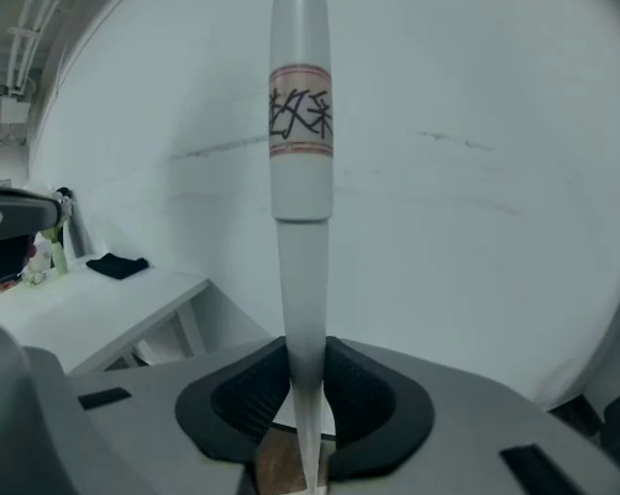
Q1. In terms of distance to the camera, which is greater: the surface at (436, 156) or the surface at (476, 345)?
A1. The surface at (476, 345) sits farther back.

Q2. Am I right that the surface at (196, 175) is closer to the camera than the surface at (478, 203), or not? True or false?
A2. False

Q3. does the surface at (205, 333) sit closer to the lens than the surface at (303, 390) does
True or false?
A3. False

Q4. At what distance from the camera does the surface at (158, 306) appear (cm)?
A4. It's about 31.8 cm away.

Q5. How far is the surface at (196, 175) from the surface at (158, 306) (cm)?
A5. I'd say 29.8 cm.

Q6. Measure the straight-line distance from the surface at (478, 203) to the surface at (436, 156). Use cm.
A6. It comes to 11.3 cm.

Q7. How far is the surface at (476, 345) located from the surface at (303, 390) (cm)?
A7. Approximately 48.8 cm.

